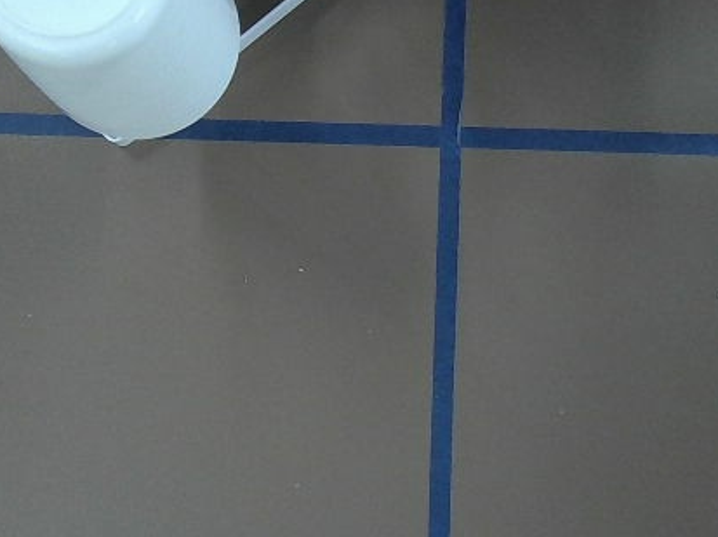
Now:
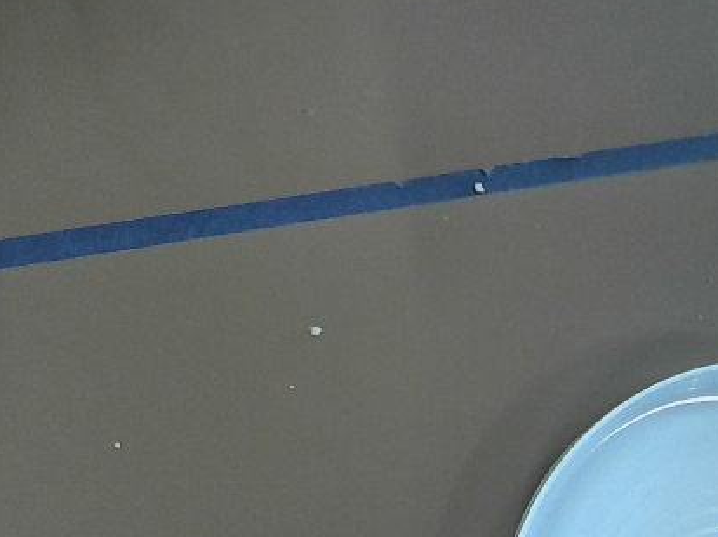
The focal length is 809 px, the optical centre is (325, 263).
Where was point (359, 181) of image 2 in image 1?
out of view
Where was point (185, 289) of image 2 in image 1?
out of view
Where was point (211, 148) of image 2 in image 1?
out of view
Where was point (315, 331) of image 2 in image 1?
out of view
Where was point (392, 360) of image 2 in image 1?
out of view
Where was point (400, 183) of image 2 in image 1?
out of view
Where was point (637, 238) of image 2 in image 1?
out of view
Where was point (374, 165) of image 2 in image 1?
out of view
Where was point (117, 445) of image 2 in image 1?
out of view
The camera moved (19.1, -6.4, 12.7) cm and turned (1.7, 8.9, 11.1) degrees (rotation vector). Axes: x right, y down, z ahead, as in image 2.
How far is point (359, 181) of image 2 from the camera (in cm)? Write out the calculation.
Match in image 1: out of view, so can't triangulate
Estimated depth ≈ 28.5 cm
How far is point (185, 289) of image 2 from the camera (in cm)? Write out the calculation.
Match in image 1: out of view, so can't triangulate
Estimated depth ≈ 27.5 cm
